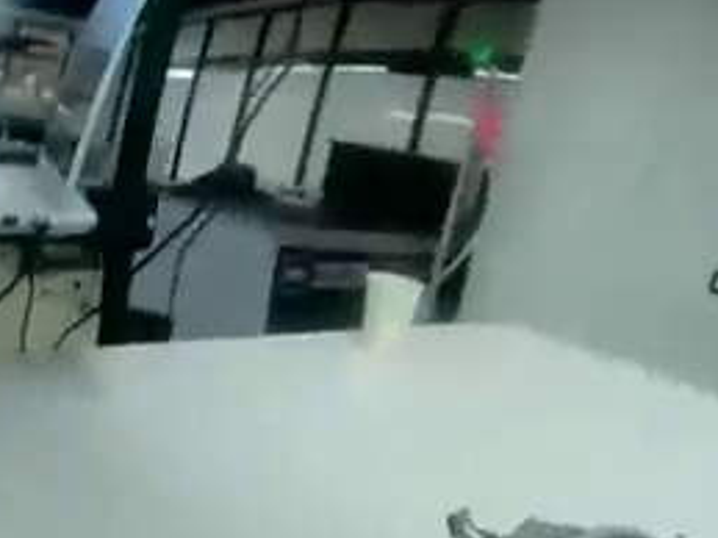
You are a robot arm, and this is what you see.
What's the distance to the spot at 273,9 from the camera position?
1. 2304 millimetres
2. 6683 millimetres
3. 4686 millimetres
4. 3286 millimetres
3.
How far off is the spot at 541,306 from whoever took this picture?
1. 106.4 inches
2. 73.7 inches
1.
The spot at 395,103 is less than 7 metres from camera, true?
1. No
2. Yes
2.
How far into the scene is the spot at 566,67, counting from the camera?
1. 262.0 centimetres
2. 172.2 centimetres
1.
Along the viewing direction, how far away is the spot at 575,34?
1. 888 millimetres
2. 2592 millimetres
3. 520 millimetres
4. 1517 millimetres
2.
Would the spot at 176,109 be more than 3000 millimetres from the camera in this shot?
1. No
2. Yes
2.
